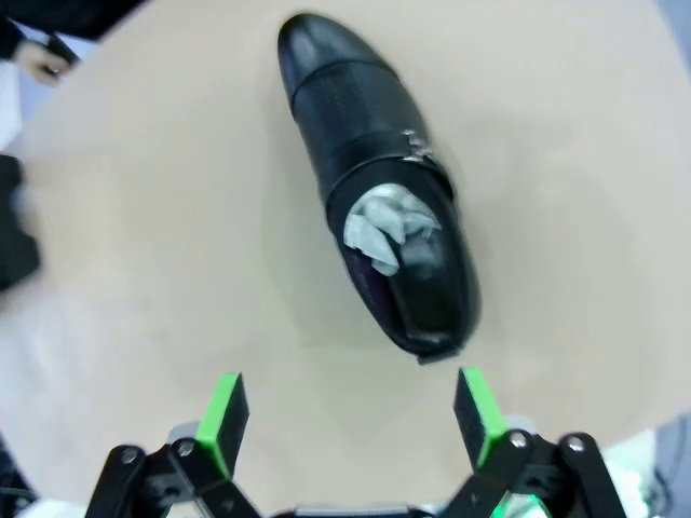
width across the black dress shoe near <361, 123>: 7.3 cm
